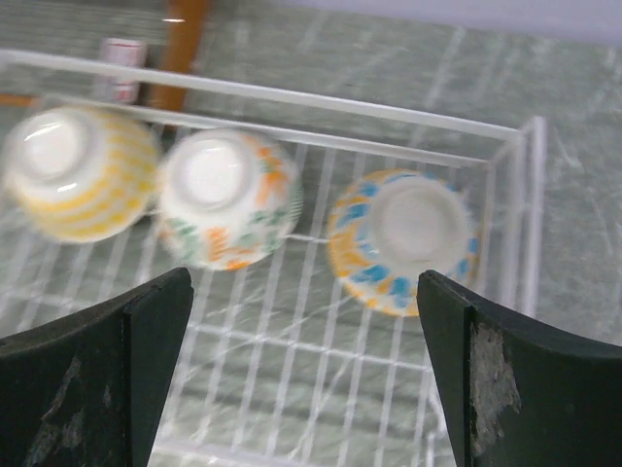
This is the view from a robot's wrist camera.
(1) From where this photo was taken, how far away is the blue-and-orange patterned bowl at <400, 224>?
Solution: Looks like 26.2 centimetres.
(2) Left/right offset of the dish rack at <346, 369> with respect to the end effector?
Solution: 2.8 centimetres right, more or less.
(3) Left or right of the gripper: the blue-and-orange patterned bowl at <400, 224>?
Solution: Right, judging by the image.
(4) What forward advance puts the fingertips level with the dish rack?
Solution: Roughly 3.7 centimetres.
